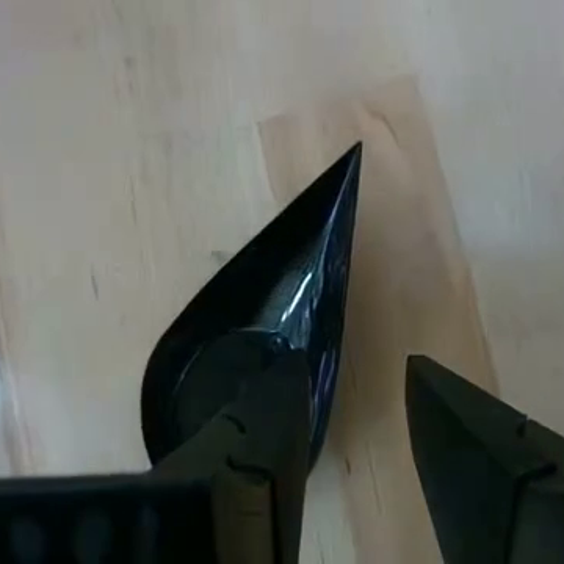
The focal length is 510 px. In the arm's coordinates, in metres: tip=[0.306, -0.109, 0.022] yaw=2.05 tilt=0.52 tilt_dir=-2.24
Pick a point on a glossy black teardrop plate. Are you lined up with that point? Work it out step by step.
Glossy black teardrop plate: pixel (265, 312)
Where the gripper would land: (376, 370)
Error right in the picture ≈ -0.023 m
Error up in the picture ≈ 0.014 m
Picture right, in the arm's axes = (cos(yaw), sin(yaw)) = (cos(2.05), sin(2.05)) = (-0.461, 0.887)
Picture up, in the arm's axes = (-sin(yaw), cos(yaw)) = (-0.887, -0.461)
Move = error right × picture right + error up × picture up = -0.023 × (-0.461, 0.887) + 0.014 × (-0.887, -0.461) = (-0.002, -0.027) m
New position = tip + move = (0.306, -0.109) + (-0.002, -0.027) = (0.304, -0.136) m
Distance to move = √((-0.002)² + (-0.027)²) = 0.027 m
Lined up (within 0.02 m)? 0.027 ≥ 0.02, so no
